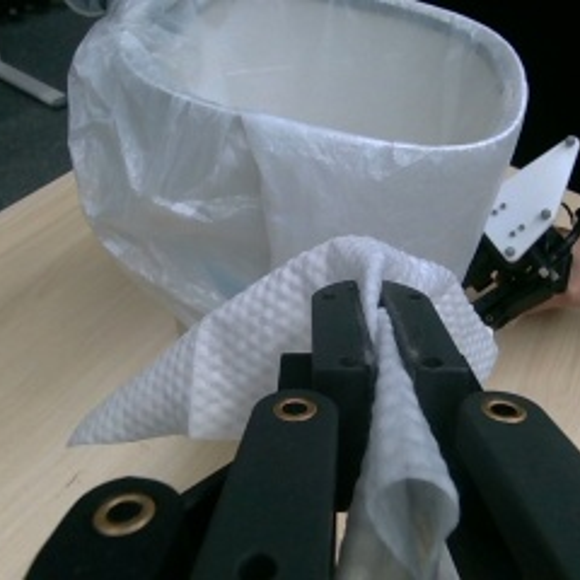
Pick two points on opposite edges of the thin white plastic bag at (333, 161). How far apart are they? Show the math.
Real span ≈ 21.1 cm
Endpoints: (73, 161), (508, 161)
Span in the image = 508 - 73 = 435 px
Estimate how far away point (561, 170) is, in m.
0.356
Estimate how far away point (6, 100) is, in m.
1.817
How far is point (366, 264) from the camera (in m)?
0.134
